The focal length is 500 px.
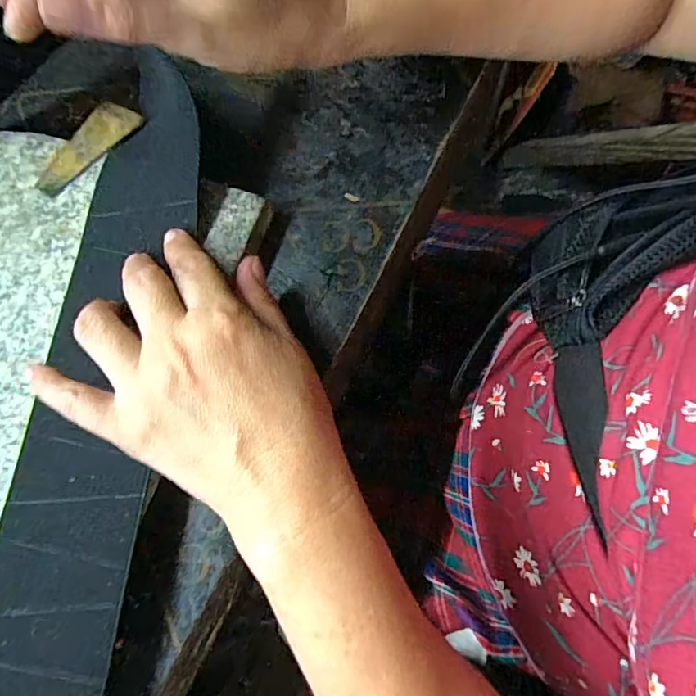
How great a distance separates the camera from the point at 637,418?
24.4 cm

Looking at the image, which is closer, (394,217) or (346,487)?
(346,487)

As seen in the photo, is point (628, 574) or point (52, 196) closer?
point (628, 574)

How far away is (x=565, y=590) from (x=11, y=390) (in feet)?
1.031

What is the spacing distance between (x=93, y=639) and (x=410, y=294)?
0.408 meters

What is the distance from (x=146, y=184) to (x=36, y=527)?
181 millimetres

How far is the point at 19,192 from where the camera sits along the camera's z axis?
0.939 feet

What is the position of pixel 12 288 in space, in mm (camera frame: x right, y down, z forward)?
(-181, -32, 271)

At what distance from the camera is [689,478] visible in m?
0.192

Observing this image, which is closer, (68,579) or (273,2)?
(273,2)

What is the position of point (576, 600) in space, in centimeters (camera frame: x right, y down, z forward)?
(12.5, 13.8, 27.4)

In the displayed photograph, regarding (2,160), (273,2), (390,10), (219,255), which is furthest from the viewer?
(2,160)

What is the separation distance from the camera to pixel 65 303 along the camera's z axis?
0.267 metres

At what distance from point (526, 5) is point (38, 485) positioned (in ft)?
1.098

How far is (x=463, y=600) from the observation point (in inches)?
14.11

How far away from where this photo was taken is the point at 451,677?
210mm

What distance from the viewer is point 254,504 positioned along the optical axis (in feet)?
0.644

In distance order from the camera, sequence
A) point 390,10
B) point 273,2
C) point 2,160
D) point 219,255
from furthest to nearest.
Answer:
point 2,160, point 219,255, point 390,10, point 273,2

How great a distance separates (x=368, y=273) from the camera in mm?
276

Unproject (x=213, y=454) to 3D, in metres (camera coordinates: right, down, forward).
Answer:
(-0.054, 0.043, 0.200)

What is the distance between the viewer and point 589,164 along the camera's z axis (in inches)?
35.78

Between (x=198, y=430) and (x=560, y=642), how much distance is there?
245mm

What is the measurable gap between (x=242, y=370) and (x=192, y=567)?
0.115 m
